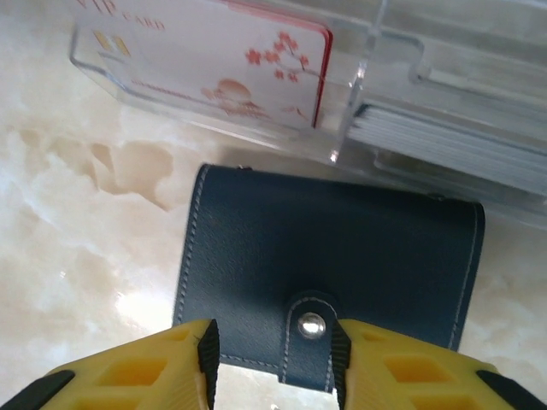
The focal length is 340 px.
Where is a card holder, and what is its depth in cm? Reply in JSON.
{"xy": [287, 255], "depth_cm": 12.2}
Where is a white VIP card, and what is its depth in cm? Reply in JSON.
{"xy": [242, 60], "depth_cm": 10.4}
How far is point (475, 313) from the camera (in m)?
0.135
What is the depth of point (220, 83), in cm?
11.9
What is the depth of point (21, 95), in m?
0.154
